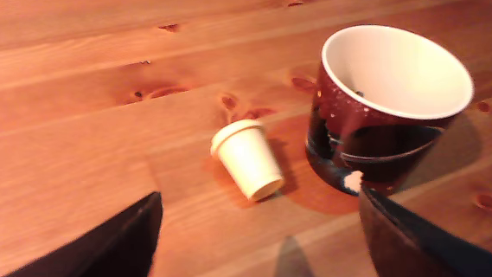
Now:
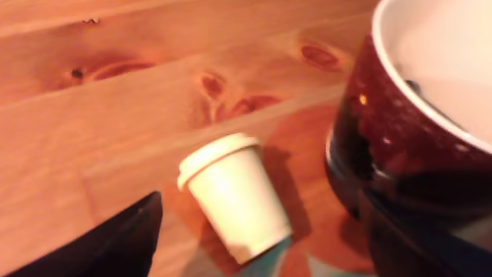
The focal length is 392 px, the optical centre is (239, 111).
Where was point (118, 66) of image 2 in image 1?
[164, 89]
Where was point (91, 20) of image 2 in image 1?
[145, 61]
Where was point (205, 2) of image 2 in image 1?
[223, 49]
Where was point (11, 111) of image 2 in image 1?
[97, 115]
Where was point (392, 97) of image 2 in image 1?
[331, 87]
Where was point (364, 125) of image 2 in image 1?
[321, 109]
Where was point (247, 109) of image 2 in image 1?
[253, 117]
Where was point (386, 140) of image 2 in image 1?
[332, 115]
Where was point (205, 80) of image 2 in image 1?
[224, 98]
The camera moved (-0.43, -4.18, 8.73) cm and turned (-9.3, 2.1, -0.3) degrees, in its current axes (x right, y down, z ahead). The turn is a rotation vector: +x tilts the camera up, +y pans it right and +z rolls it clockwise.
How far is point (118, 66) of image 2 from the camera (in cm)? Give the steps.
Same point in image 1: (164, 89)
Lens distortion: small
With the camera's turn undone = (164, 89) rotated by (9.3, -2.1, 0.3) degrees = (147, 23)
Parallax in y = 23 - 66 = -43 px
Pixels from centre = 23 - 111 = -88 px
Depth = (focal length × move down - pixels from centre × move ahead) / parallax = (392 × (-4.18) - (-88) × 8.73) / (-43) = (-1638.56 - (-768.24)) / (-43) = -870.32 / (-43) = 20.2 cm
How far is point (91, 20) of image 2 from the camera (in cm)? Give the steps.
Same point in image 1: (145, 61)
Lens distortion: small
With the camera's turn undone = (145, 61) rotated by (9.3, -2.1, 0.3) degrees = (126, -7)
Parallax in x = 126 - 91 = 35 px
Pixels from centre = 126 - 239 = -113 px
Depth = (focal length × move right - pixels from centre × move ahead) / parallax = (392 × (-0.43) - (-113) × 8.73) / 35 = (-168.56 - (-986.49)) / 35 = 817.93 / 35 = 23.4 cm
